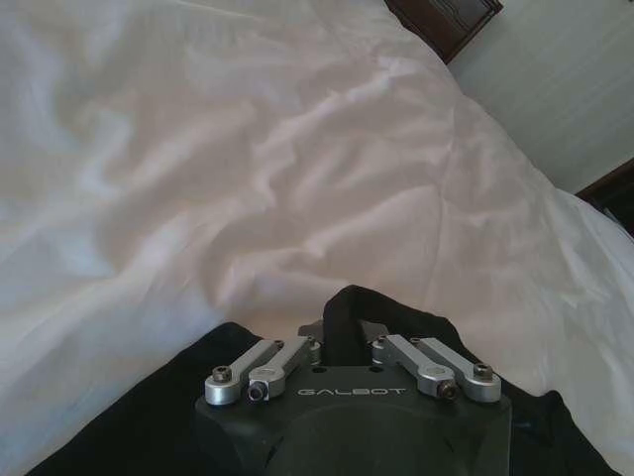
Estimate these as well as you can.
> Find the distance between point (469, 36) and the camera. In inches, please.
About 94.4in.
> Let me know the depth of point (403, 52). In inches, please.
Looks like 36.2in.
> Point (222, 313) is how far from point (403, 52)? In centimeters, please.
Roughly 89.7cm in a straight line.
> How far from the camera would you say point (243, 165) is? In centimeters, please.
Depth: 31.5cm.
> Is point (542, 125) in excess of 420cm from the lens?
no
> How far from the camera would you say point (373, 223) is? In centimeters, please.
The camera is 37.4cm from point (373, 223).
